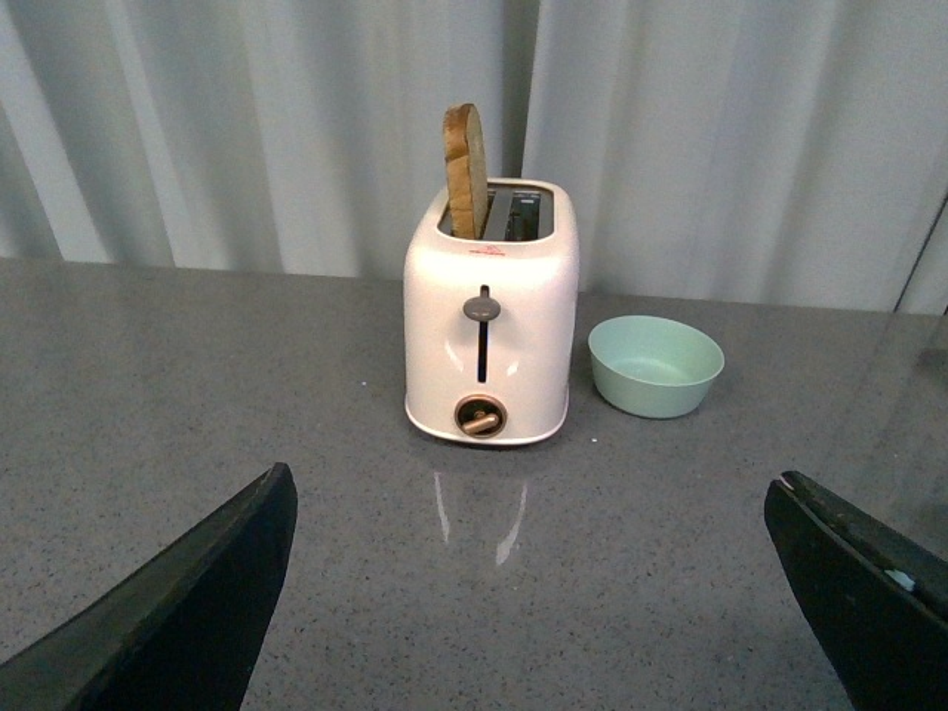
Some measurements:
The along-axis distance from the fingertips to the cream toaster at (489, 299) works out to 273 mm.
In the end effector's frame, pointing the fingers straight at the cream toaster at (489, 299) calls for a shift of 2 mm to the right and 86 mm down.
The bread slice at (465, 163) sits 364 mm from the gripper's fingertips.
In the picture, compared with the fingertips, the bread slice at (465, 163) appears higher.
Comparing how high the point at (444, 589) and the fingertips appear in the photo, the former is lower.
